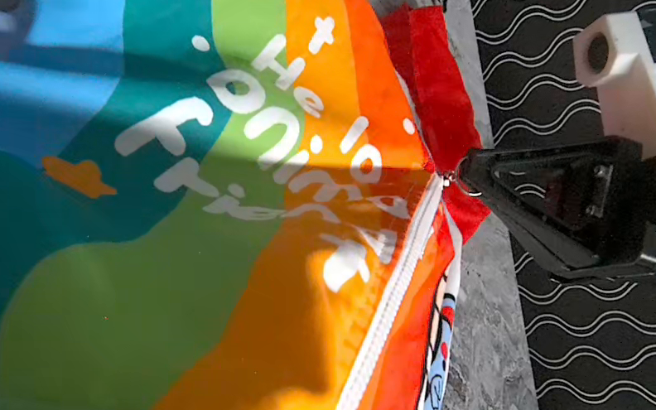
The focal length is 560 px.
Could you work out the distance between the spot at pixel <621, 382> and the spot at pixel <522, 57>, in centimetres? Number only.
40.4
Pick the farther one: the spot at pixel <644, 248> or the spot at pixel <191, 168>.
spot at pixel <644, 248>
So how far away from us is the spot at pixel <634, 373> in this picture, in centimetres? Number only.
69.0
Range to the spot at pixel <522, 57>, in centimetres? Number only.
75.9
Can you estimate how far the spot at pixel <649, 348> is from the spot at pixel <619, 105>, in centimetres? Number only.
46.1
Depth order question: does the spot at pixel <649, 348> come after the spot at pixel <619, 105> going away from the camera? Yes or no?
Yes
